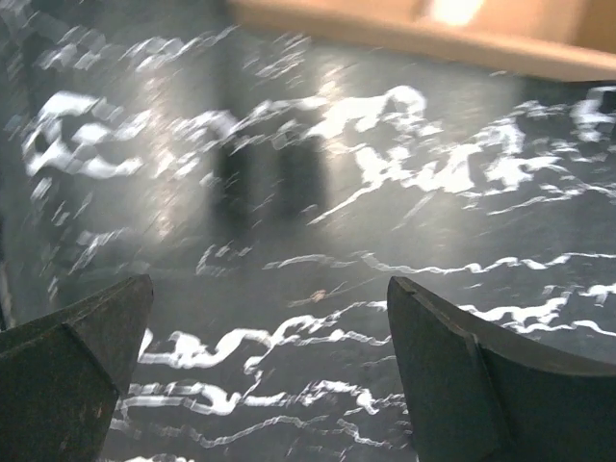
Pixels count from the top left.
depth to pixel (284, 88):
0.225 m.
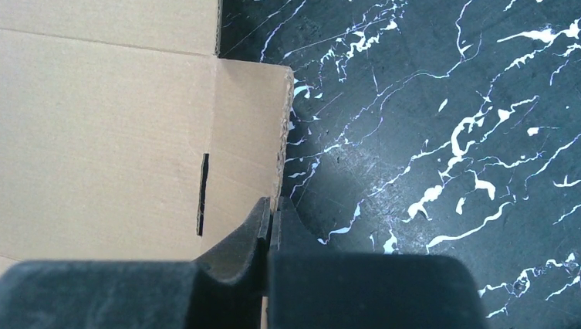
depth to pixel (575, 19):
0.219 m.
